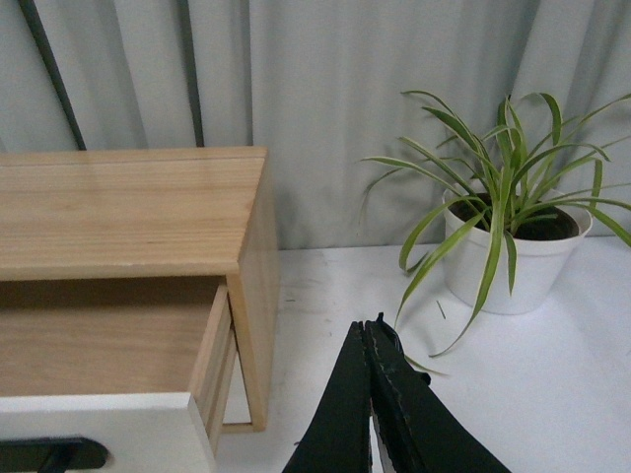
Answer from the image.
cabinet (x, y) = column 128, row 207
